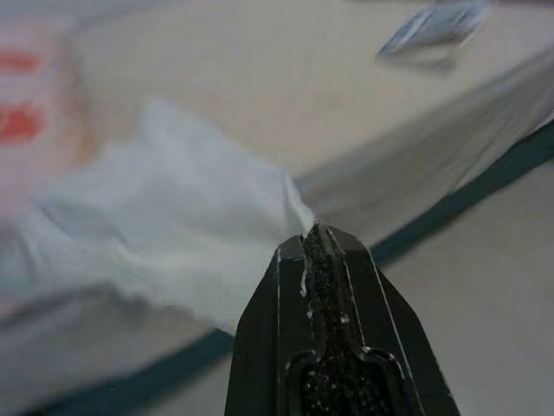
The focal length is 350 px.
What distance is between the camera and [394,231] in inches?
27.72

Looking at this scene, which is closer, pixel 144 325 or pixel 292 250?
pixel 292 250

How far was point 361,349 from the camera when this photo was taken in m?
0.060

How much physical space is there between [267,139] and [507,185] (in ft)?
2.428

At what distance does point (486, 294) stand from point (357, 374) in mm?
875

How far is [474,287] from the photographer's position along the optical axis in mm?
801

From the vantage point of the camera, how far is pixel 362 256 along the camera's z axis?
7.9 cm

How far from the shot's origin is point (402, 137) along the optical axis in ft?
1.802

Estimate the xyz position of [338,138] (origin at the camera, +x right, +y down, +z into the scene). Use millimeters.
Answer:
(87, -103, 528)

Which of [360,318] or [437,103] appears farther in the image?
[437,103]

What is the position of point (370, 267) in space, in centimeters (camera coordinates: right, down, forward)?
(1.9, 1.3, 7.6)

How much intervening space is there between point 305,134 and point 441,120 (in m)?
0.225

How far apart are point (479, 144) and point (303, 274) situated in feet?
2.371

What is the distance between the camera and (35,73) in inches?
20.26

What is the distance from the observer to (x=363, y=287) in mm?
71

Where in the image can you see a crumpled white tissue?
[173,233]

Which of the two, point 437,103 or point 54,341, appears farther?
point 437,103

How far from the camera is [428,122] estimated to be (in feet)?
1.842
